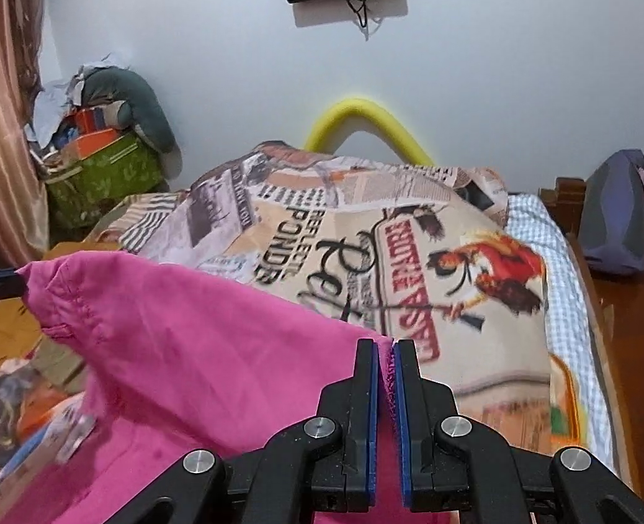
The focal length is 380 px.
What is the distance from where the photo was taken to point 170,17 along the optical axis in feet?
4.439

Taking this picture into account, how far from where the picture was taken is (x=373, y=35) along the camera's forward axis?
119.1 centimetres

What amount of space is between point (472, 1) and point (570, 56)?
39.6 centimetres

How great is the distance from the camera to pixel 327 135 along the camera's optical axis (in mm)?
1454

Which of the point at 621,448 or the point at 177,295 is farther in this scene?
the point at 621,448

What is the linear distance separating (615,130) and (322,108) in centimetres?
114.9

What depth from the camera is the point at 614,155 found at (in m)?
1.055

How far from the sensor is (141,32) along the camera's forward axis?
142.7 cm

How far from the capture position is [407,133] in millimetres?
1364

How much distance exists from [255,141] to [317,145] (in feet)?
0.998

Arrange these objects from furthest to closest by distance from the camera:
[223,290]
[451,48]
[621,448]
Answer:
[451,48] → [621,448] → [223,290]

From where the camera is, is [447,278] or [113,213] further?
[113,213]

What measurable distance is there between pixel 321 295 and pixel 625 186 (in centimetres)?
118.2

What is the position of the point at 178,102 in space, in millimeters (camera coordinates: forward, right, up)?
(1593, -691, 727)

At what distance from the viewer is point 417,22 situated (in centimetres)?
111.3

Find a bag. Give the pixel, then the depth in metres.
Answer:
[621, 220], 0.983 metres

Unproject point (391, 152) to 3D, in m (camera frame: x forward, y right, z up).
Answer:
(1.421, 0.260, 0.423)

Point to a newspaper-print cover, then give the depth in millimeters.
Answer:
[379, 245], 535 millimeters

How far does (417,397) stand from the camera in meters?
0.086
